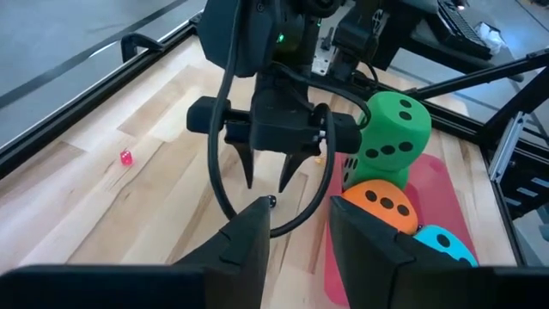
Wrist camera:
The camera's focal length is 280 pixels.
[request] how far is it pixel (24, 237) to the tiny red die at (126, 157)
Use centimeters. Number only.
[reply] 14.2
[request] What is the true 3D distance from pixel (524, 60) to pixel (475, 99)? Use centimeters. Number only.
[reply] 217.0
[request] In terms of distance to the camera, which is greater: pixel (220, 156) or pixel (475, 99)?
[reply] pixel (475, 99)
[request] From the camera's point of view, which is nearer: pixel (524, 60) or the tiny red die at (126, 157)?
[reply] tiny red die at (126, 157)
[request] Is it the case that pixel (331, 120) is closer to the camera than pixel (443, 153)? Reply YES or NO.
[reply] YES
[request] Please report the distance between the lens and pixel (295, 85). Use centimeters. Number only.
[reply] 27.2
[request] What is the depth value of pixel (24, 237)? Use centimeters. Number only.
[reply] 30.6
